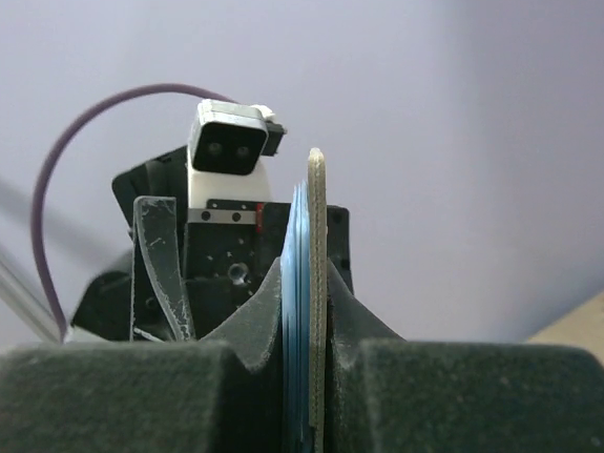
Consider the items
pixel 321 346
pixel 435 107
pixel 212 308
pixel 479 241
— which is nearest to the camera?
pixel 321 346

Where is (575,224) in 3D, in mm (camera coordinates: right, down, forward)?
(448, -3, 663)

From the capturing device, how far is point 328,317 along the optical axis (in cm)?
9.1

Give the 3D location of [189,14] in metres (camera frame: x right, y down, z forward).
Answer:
(-0.158, -0.297, 0.575)

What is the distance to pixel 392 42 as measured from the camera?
1.951 feet

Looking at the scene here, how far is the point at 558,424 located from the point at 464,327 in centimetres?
73.5

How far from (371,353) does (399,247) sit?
2.139 feet

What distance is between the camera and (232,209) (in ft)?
0.892

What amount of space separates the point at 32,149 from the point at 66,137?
0.062 metres

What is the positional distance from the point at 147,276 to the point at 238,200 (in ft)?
0.254

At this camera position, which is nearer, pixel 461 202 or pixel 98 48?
pixel 98 48

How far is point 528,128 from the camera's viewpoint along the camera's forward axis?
63.0cm

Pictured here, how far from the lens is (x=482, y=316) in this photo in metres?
0.696

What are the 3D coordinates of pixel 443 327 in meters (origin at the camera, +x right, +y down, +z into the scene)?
(0.243, 0.173, 0.700)

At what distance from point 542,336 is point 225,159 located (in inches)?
24.89

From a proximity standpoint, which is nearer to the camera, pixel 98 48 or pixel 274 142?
pixel 274 142

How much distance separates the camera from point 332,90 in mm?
609

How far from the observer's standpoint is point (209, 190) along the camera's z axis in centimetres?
27.0

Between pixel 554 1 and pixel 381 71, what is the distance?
0.271 m

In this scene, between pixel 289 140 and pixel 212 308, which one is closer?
pixel 212 308

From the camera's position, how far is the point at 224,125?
9.67 inches

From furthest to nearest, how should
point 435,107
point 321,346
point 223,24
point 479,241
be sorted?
point 479,241, point 435,107, point 223,24, point 321,346

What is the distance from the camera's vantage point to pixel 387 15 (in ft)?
1.920
